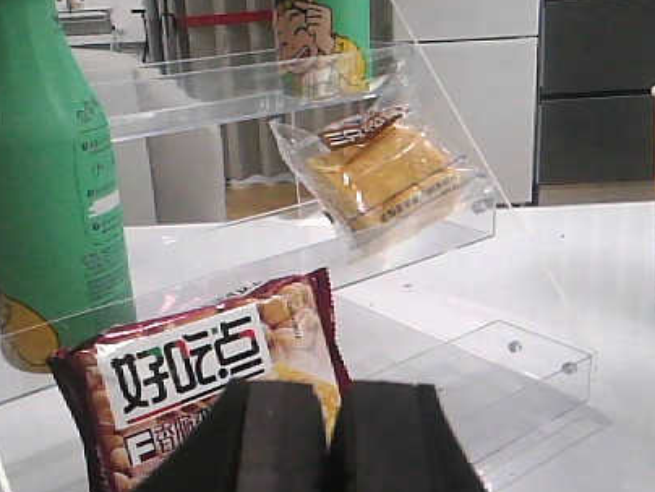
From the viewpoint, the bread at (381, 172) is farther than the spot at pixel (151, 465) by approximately 150mm.
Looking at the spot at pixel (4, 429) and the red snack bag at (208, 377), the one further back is the spot at pixel (4, 429).
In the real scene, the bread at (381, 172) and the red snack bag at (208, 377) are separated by 191mm, point to point.
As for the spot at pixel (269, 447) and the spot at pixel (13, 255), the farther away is the spot at pixel (13, 255).
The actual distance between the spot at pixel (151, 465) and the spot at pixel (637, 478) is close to 267mm.
